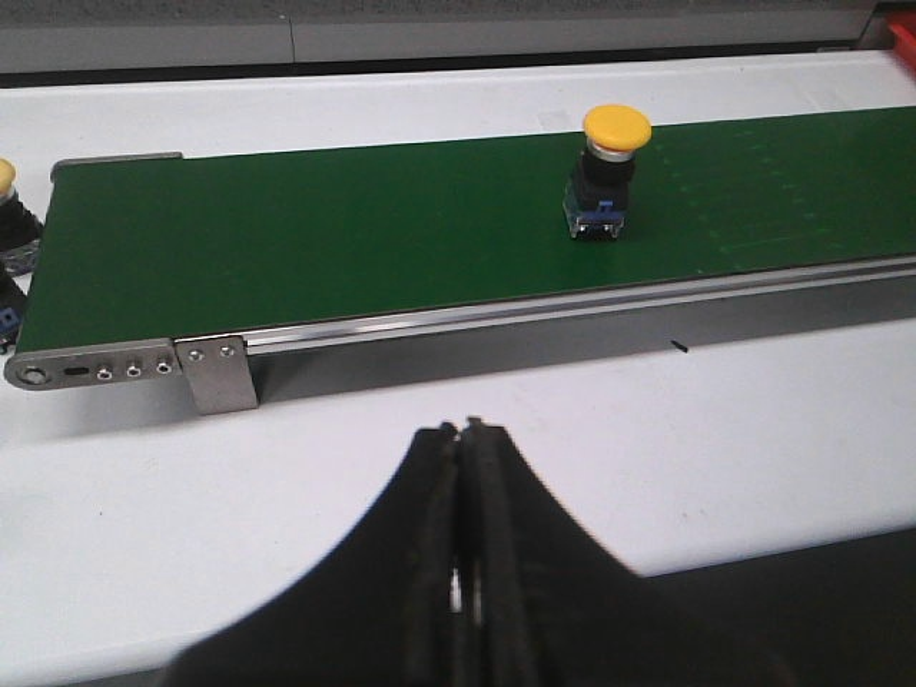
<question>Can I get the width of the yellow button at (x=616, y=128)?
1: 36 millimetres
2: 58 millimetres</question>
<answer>1</answer>
